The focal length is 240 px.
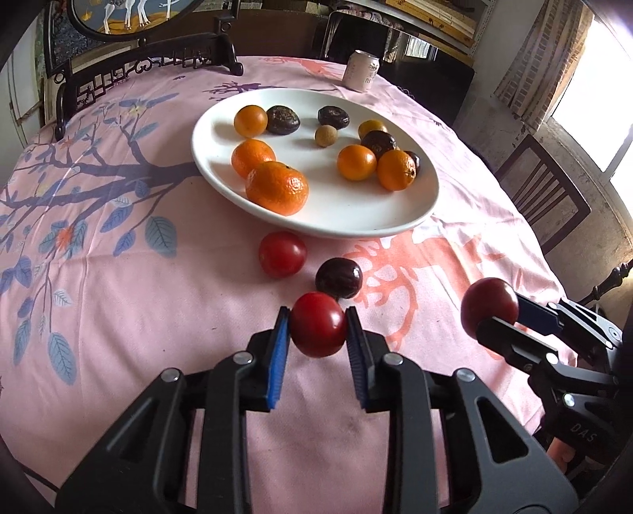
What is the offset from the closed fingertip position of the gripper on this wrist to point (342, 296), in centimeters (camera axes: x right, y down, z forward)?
(1.7, -0.5, 2.5)

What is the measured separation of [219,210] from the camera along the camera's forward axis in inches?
7.22

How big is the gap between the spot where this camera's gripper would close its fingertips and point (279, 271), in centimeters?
3.8

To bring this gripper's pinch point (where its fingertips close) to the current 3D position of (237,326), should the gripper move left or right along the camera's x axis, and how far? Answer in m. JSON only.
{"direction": "left", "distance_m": 0.049}

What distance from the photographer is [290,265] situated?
15.1 cm

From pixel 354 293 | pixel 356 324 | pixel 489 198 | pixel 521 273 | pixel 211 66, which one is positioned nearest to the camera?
pixel 356 324

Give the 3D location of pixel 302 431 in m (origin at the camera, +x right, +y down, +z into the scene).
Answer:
(-0.008, 0.104, 0.112)

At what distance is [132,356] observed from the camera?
10.8 cm

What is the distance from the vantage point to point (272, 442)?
0.342 feet

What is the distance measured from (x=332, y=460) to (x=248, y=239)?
162mm

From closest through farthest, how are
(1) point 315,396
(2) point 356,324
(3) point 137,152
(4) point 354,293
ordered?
(2) point 356,324 → (1) point 315,396 → (4) point 354,293 → (3) point 137,152

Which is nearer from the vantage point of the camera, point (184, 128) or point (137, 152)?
point (137, 152)

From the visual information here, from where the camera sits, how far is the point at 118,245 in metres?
0.143

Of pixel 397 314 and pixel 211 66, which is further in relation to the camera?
pixel 211 66

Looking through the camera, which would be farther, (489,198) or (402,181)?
(489,198)

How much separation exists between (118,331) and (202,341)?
2.45 inches

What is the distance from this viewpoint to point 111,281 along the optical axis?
0.127m

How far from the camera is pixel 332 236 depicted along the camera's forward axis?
0.154m

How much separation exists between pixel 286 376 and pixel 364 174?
18.0cm

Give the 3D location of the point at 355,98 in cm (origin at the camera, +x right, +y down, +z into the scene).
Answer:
(7.5, -29.1, 39.5)

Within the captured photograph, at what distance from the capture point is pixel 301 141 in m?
0.252

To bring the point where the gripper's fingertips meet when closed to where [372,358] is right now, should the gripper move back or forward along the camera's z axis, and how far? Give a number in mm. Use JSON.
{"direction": "back", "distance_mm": 50}

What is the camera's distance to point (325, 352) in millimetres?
110

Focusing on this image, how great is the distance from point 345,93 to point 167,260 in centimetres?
43.1

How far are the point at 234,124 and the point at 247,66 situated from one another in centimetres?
36.4

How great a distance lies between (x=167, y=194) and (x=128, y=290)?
9.2cm

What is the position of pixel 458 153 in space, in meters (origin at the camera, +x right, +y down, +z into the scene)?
(0.256, -0.176, 0.359)
